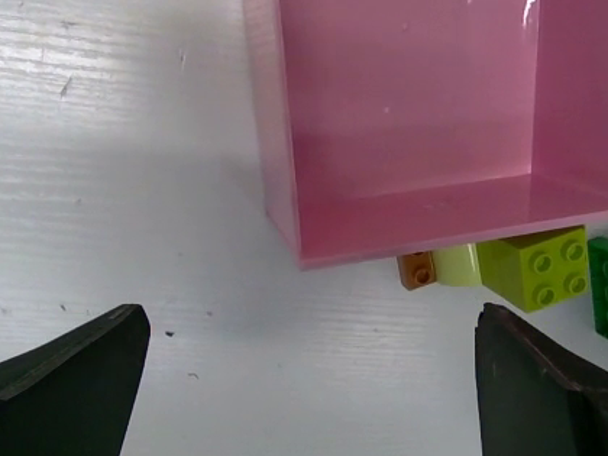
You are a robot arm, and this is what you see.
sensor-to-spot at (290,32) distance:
25.6 cm
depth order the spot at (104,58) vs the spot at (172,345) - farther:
the spot at (172,345)
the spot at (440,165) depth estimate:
28.9 cm
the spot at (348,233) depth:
23.1 cm
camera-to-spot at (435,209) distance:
25.5 cm
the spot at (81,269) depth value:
26.2 cm
